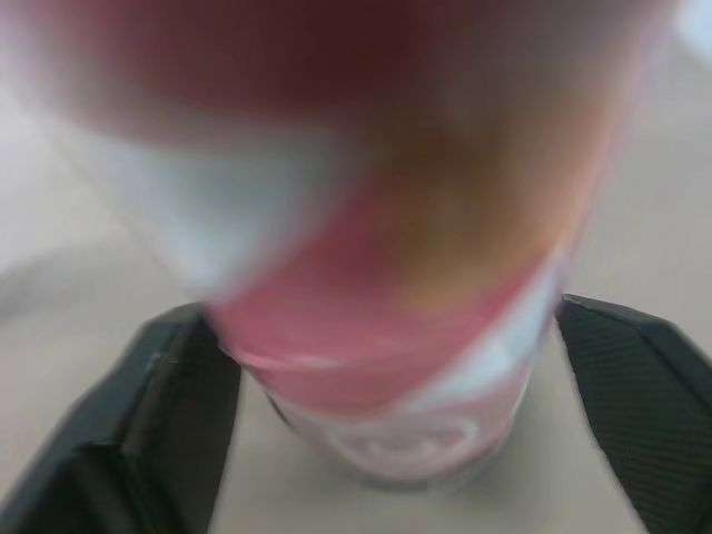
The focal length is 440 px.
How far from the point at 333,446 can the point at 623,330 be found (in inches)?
2.35

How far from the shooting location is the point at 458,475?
0.297 feet

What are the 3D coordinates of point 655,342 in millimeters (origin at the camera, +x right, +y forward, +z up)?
(49, 70, -12)

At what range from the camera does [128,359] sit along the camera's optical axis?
65 mm

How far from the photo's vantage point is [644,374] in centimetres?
6.9

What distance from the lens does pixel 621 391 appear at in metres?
0.07

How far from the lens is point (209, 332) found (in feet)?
0.26

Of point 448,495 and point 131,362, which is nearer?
point 131,362

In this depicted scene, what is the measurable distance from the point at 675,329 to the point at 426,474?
5.5 centimetres

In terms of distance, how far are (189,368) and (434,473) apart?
5.6 centimetres

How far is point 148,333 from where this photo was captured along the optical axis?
3.08 inches

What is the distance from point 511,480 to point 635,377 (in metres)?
0.03

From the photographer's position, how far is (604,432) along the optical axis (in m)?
0.08

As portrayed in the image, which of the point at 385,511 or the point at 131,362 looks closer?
the point at 131,362

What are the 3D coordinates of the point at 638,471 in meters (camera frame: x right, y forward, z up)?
(0.046, 0.070, -0.033)

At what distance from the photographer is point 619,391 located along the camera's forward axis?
0.07 m

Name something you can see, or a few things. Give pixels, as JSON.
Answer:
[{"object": "held tube", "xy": [378, 256]}]
